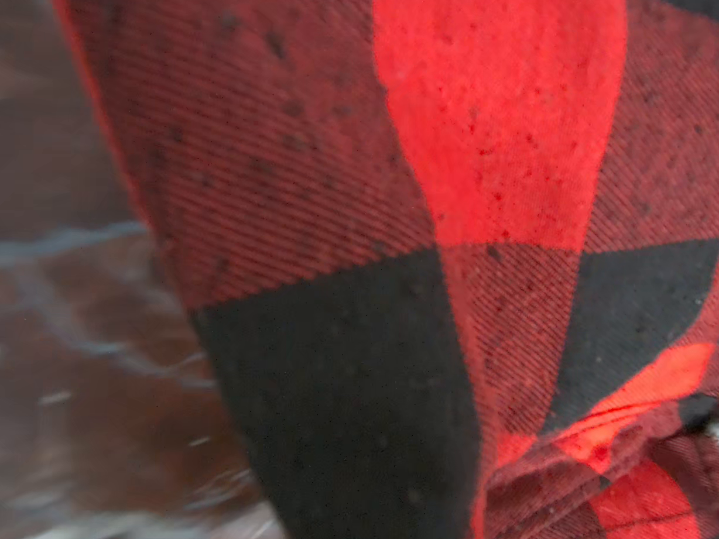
Please report the distance between the lens and point (170,511). Don't use digits.
Answer:
ten centimetres
Can you tell how far point (577,271) is from the camera? Don't use digits.
Answer:
seven centimetres
Say the depth of point (155,274). Don't use digits.
Answer:
nine centimetres
Estimate depth: point (712,278). Don't use digits.
Answer:
nine centimetres
How much distance separates the camera from point (32,362)? Don't use digits.
Answer:
eight centimetres
